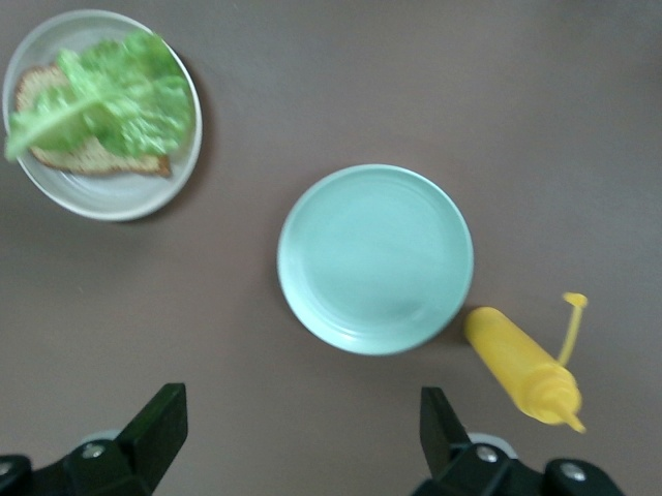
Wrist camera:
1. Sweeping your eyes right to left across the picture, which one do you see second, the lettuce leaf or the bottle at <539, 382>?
the lettuce leaf
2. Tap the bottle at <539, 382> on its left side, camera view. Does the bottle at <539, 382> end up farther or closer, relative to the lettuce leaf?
farther
